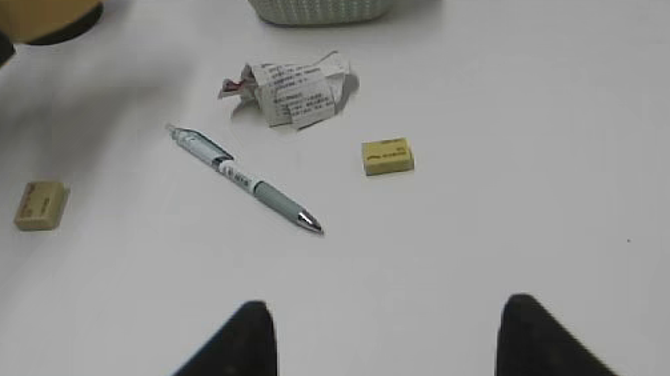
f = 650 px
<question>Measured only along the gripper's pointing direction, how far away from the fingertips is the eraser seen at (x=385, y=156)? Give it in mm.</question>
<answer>315 millimetres.</answer>
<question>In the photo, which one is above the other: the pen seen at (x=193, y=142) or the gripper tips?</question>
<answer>The pen seen at (x=193, y=142).</answer>
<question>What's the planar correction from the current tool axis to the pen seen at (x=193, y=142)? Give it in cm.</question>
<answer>12.9 centimetres to the left; 7.1 centimetres down.</answer>
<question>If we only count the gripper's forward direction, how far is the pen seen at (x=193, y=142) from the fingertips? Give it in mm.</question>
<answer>337 millimetres.</answer>
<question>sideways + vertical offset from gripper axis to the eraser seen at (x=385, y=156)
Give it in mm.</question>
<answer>4 millimetres to the right; 75 millimetres down.</answer>
